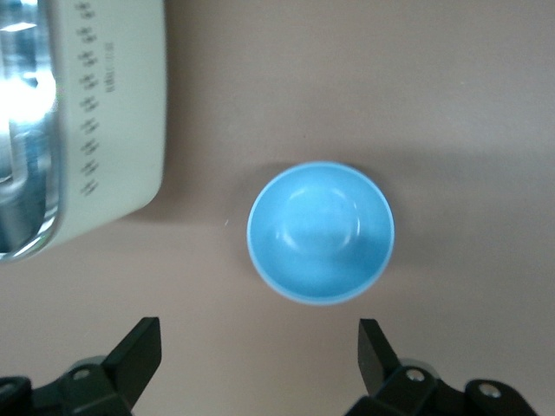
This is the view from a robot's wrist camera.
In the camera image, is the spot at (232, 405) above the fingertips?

no

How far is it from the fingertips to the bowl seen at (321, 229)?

198 mm

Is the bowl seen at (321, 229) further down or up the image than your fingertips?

up

